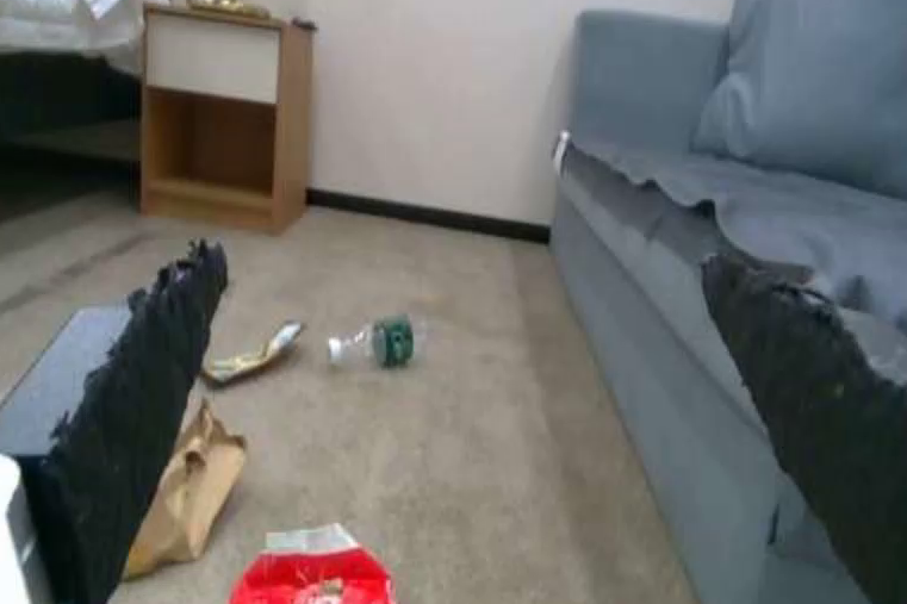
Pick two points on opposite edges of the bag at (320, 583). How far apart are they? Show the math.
Actual span ≈ 14.0 cm
Opposite edges: (237, 585), (391, 582)
Span in the image = √((391 - 237)² + (585 - 582)²) = 154 px
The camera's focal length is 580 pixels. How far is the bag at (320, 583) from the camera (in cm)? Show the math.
Depth = focal length × actual span / span in the image = 580 × 14.0 / 154 = 52.7 cm
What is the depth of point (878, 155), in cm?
116.7
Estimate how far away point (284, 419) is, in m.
0.849
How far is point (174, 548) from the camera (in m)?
0.587
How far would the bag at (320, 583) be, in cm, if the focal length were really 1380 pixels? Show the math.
Depth = focal length × actual span / span in the image = 1380 × 14.0 / 154 = 125.5 cm
